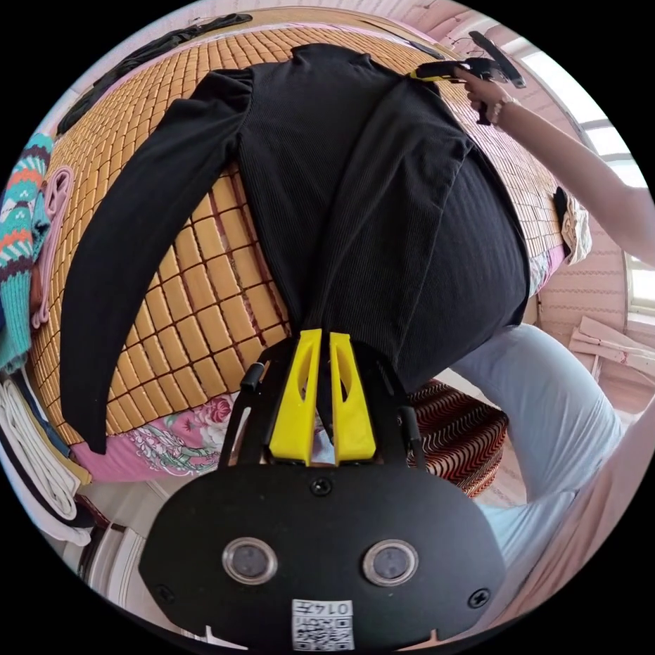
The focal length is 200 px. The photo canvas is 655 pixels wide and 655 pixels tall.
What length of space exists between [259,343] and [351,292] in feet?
0.36

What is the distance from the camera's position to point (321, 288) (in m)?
0.19

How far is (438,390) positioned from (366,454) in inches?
25.14

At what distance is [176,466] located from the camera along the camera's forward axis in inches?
7.51

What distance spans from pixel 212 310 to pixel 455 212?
0.35 metres

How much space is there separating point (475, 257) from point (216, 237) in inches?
13.79

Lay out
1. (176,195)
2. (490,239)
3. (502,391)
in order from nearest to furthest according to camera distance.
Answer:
(176,195), (490,239), (502,391)

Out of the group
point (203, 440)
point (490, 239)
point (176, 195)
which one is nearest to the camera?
point (176, 195)

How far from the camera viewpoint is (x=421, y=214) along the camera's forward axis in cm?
20.2

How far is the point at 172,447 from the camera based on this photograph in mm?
186

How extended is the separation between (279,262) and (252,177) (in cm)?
10.2

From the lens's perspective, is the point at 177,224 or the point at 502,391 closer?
the point at 177,224

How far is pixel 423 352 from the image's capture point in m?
0.25

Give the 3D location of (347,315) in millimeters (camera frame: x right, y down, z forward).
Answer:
(21, -12, 204)

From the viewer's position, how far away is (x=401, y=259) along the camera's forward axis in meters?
0.21

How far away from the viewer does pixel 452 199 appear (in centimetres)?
22.6

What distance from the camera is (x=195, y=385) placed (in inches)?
7.20

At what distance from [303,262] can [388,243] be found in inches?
3.84

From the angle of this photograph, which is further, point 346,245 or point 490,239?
point 490,239

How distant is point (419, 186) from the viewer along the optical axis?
0.21 metres

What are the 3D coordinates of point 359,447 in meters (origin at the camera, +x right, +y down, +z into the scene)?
(0.011, 0.042, 0.061)

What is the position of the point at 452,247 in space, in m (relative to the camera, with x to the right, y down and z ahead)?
(0.174, -0.112, 0.229)

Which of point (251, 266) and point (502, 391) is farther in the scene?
point (502, 391)
